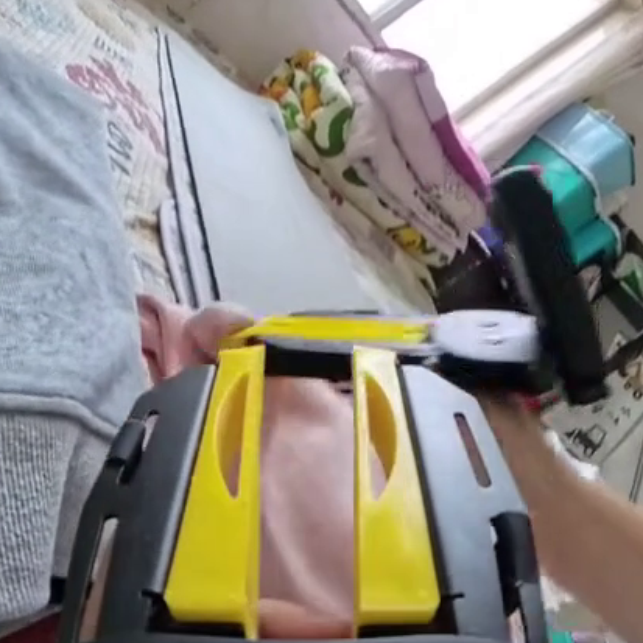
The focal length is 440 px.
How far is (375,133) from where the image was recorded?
6.097 feet

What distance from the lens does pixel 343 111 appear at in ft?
5.97

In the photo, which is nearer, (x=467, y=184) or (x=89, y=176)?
(x=89, y=176)

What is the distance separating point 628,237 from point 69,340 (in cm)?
409.7

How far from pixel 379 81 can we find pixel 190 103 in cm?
106.1

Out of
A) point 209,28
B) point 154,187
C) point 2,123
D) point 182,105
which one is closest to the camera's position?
point 2,123

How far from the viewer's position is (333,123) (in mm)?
1843

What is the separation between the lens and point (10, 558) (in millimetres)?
139

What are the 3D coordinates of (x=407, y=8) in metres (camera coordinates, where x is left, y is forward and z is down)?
(-0.603, 2.582, -2.167)

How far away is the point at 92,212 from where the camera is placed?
0.36 metres

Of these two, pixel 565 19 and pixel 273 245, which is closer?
pixel 273 245

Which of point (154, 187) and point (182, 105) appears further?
point (182, 105)

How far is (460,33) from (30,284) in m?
3.60

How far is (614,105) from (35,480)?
441.9 cm

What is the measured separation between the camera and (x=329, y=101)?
1.83 meters

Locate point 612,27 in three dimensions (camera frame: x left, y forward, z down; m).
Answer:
(-2.439, 2.728, -2.479)

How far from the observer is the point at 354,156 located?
1866mm

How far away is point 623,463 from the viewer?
115.01 inches

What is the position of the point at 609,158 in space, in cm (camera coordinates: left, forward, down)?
(-205.5, 263.9, -118.2)

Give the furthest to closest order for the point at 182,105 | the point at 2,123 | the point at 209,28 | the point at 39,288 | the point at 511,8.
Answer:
the point at 511,8
the point at 209,28
the point at 182,105
the point at 2,123
the point at 39,288

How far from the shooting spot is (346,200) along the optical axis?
2098mm

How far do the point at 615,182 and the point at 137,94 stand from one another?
3301mm

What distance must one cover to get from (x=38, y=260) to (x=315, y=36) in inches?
105.70
